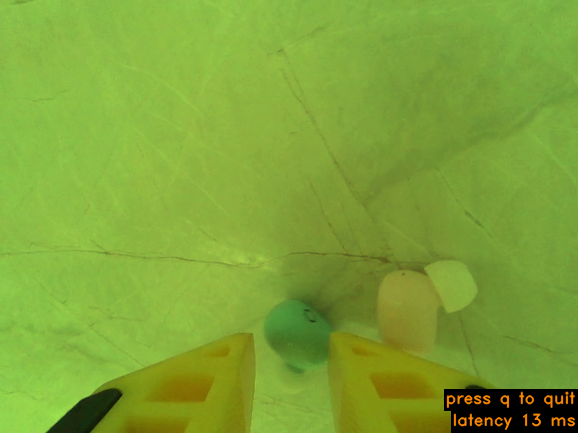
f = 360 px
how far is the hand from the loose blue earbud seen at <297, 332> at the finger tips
About 6 millimeters
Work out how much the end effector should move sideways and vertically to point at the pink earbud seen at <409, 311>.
28 millimeters to the right; 15 millimeters up
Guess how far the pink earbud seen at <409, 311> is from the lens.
About 84 millimeters
